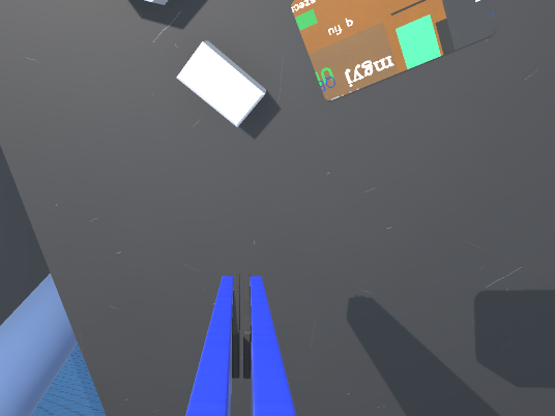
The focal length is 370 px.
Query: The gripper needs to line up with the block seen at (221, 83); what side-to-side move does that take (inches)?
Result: left by 0.4in
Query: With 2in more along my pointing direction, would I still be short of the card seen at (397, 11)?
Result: yes
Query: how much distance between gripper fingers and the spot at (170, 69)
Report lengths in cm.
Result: 13.2cm
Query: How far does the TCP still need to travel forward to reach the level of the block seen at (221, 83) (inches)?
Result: 3.7in
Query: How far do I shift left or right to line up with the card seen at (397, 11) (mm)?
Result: right by 75mm
